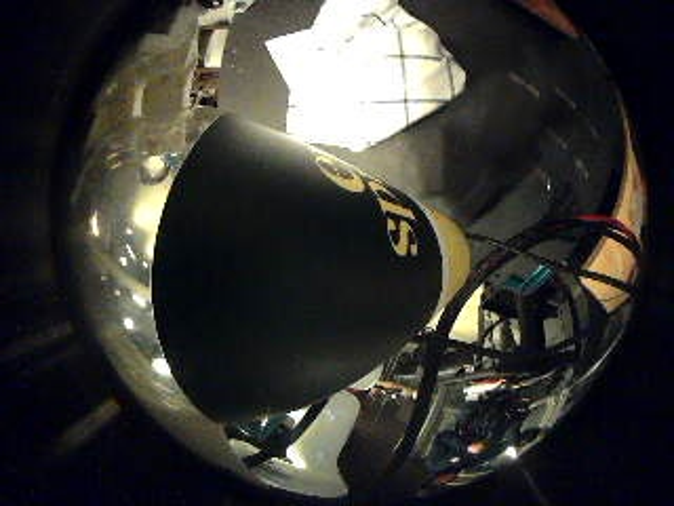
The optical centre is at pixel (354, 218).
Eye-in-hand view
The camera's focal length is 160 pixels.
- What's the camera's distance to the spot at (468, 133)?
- I'd estimate 17.2 cm.
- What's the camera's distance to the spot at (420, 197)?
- I'd estimate 24.5 cm.
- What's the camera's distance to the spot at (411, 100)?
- I'd estimate 15.8 cm.
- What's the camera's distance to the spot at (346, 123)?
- I'd estimate 21.1 cm.
